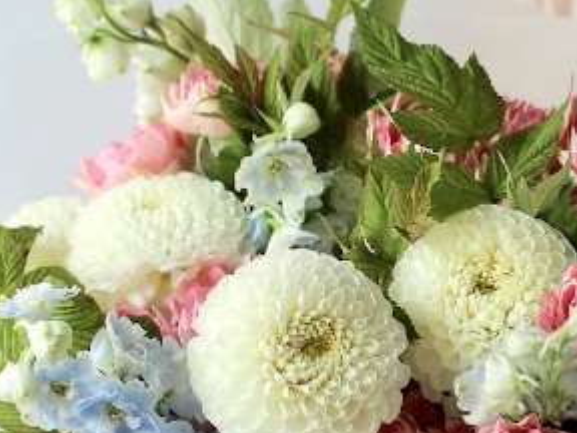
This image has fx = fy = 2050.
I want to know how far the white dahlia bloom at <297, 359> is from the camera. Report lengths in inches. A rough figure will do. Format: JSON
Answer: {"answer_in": 33}
